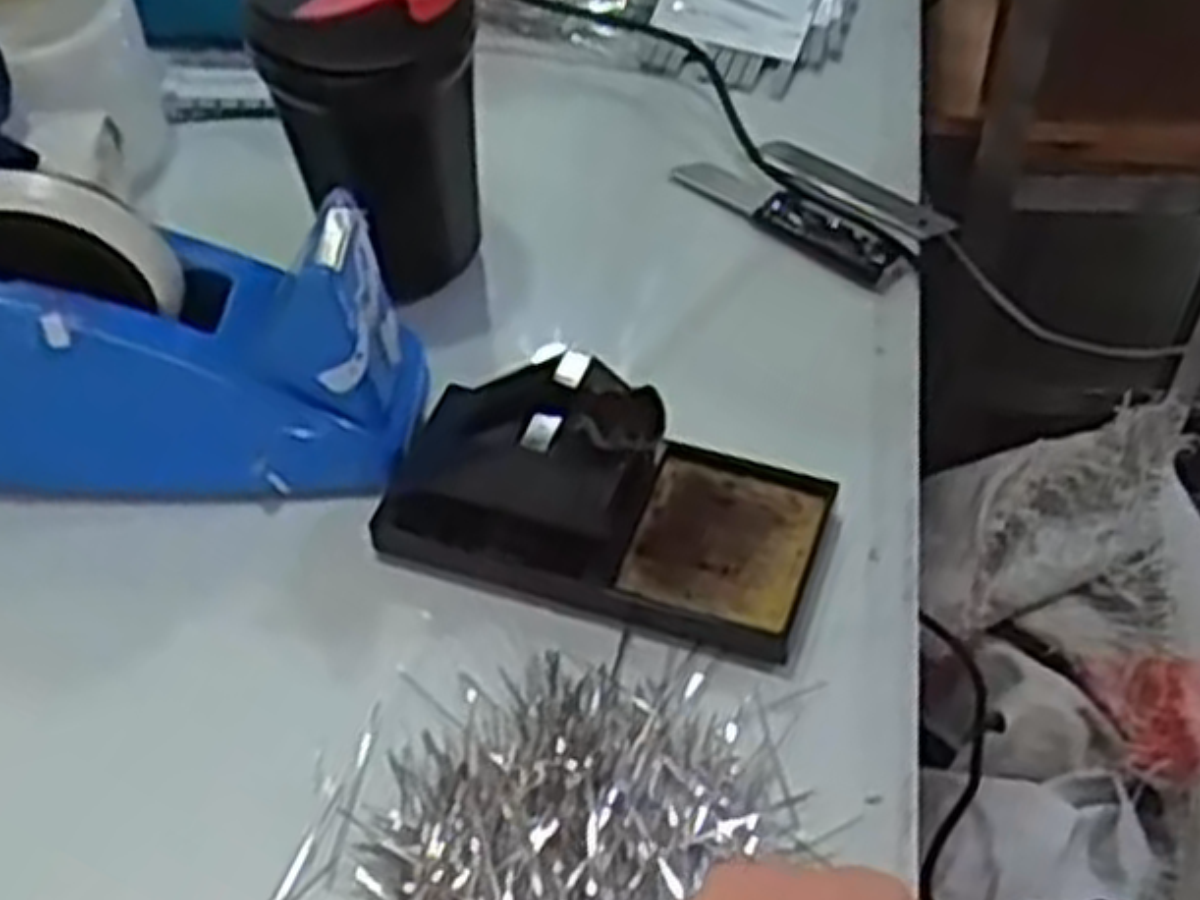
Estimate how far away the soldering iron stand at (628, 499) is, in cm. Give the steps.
Edges: (414, 433), (819, 552)
True size ≈ 15.2 cm
Size in the image = √((819 - 414)² + (552 - 433)²) = 422 px
Focal length ≈ 1480 px
Distance = focal length · true size / size in the image = 1480 · 15.2 / 422 = 53.3 cm
